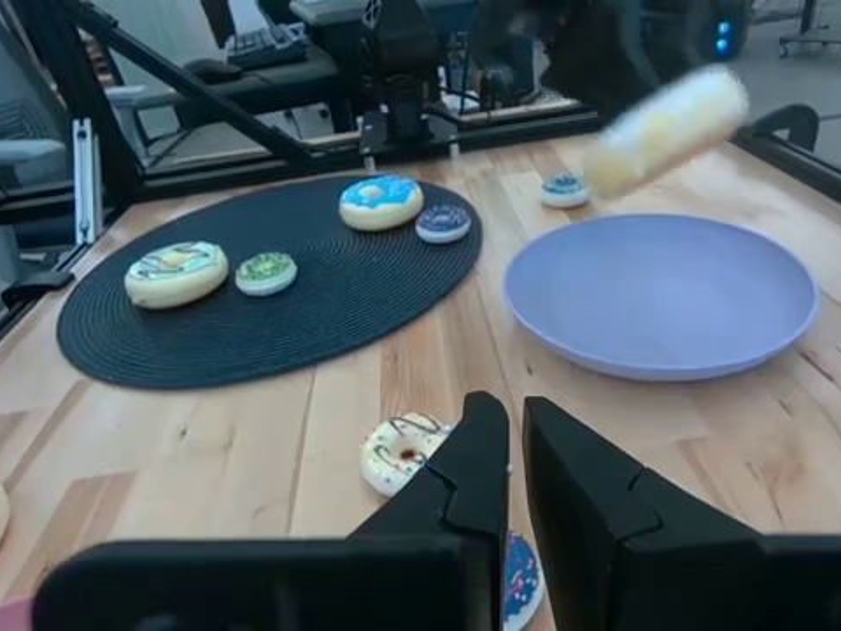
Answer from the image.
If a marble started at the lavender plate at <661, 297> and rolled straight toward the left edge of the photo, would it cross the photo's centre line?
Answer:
Yes
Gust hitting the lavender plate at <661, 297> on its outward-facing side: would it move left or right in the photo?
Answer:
Left
